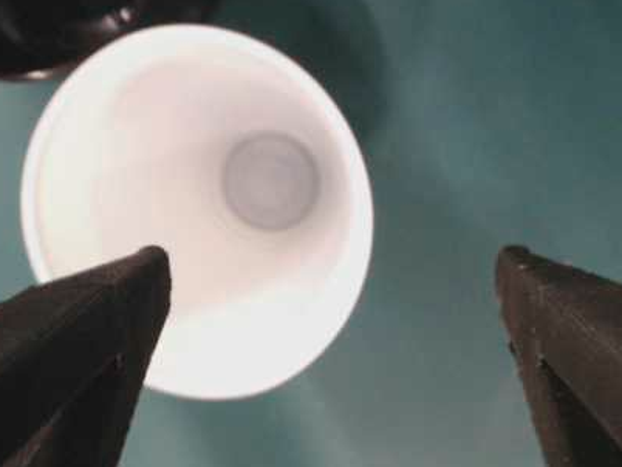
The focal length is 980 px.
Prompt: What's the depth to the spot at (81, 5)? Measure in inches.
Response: 11.0 in.

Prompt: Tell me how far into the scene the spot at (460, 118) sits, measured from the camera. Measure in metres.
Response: 0.271 m.

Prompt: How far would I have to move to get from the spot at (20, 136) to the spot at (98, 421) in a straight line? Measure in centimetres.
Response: 20.6 cm.

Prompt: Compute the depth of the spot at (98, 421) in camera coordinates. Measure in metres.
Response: 0.106 m.

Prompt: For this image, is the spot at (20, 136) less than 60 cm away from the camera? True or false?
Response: True.

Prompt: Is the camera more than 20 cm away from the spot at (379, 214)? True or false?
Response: True.

